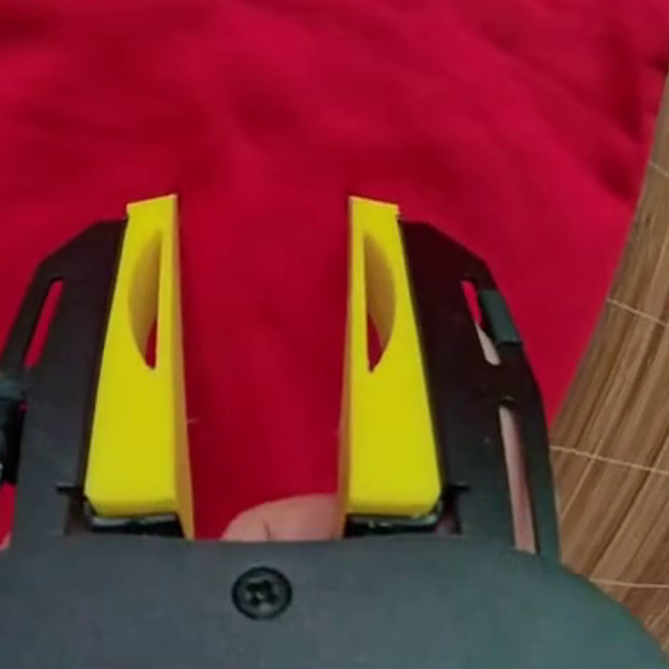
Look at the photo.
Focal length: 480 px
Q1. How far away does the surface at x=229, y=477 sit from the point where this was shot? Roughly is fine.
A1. Its depth is about 17 centimetres.

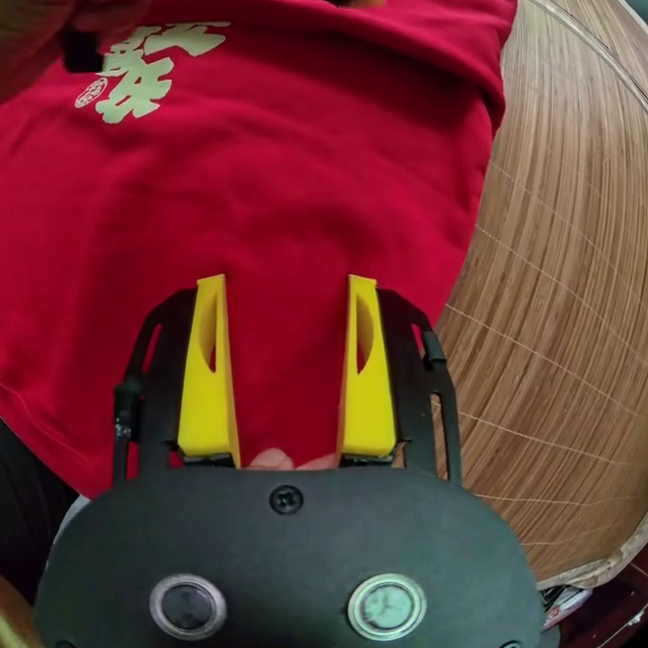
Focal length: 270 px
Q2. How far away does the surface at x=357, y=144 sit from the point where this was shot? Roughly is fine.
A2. Its depth is about 14 centimetres.

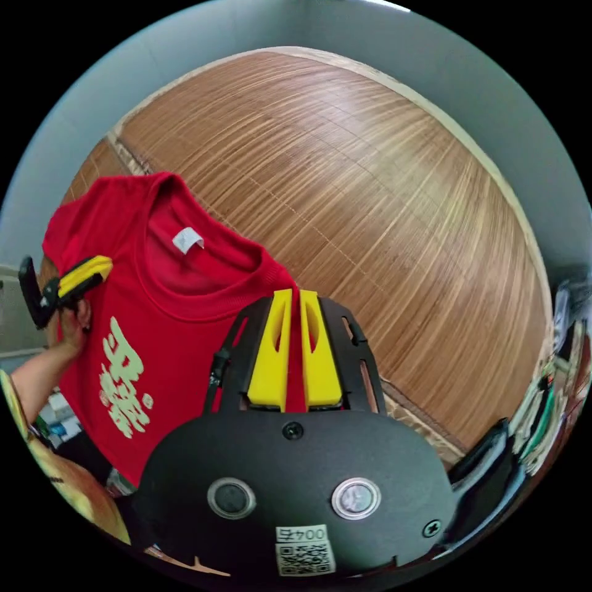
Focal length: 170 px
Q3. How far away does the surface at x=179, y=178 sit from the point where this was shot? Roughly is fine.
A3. Its depth is about 13 centimetres.

